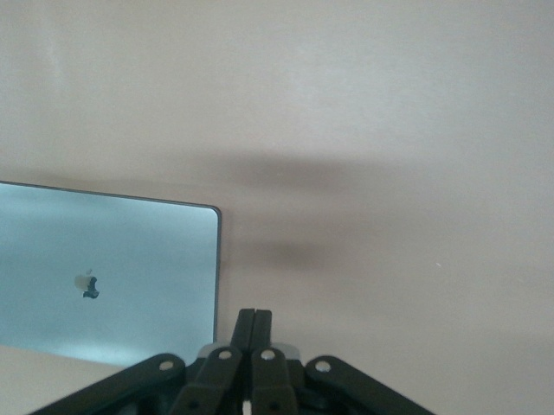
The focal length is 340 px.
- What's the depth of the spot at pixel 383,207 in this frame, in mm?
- Approx. 330 mm.
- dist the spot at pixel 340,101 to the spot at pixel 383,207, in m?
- Approx. 0.110 m.
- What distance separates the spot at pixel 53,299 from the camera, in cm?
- Approx. 39.0 cm.
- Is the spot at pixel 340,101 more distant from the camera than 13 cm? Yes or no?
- Yes.
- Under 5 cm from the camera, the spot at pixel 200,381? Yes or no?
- No.
